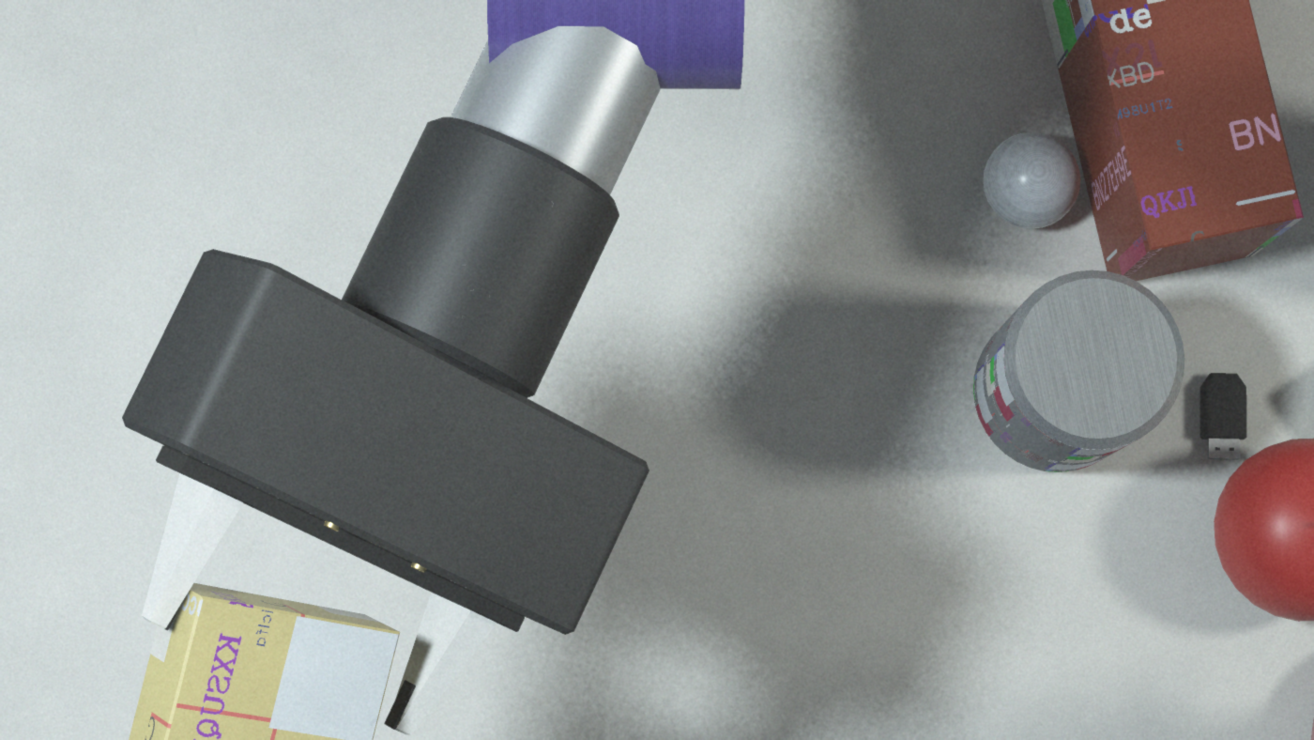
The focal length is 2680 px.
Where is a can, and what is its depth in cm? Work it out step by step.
Position in the image: (1078, 372)
Opposite edges: (1016, 311), (1141, 436)
Span in pixels = sqrt((1141 - 1016)**2 + (436 - 311)**2) = 177 px
Actual span ~ 7.2 cm
Depth = focal length * actual span / span in pixels = 2680 * 7.2 / 177 = 109.0 cm
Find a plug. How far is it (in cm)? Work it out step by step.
Position in the image: (1223, 414)
Opposite edges: (1223, 373), (1223, 458)
Span in pixels = 458 - 373 = 85 px
Actual span ~ 3.8 cm
Depth = focal length * actual span / span in pixels = 2680 * 3.8 / 85 = 119.8 cm
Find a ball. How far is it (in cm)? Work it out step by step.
Position in the image: (1031, 180)
Opposite edges: (997, 214), (1065, 146)
Span in pixels = sqrt((1065 - 997)**2 + (214 - 146)**2) = 96 px
Actual span ~ 4.2 cm
Depth = focal length * actual span / span in pixels = 2680 * 4.2 / 96 = 117.2 cm
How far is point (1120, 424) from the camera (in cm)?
109.1
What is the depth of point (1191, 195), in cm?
111.8
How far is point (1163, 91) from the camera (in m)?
1.124
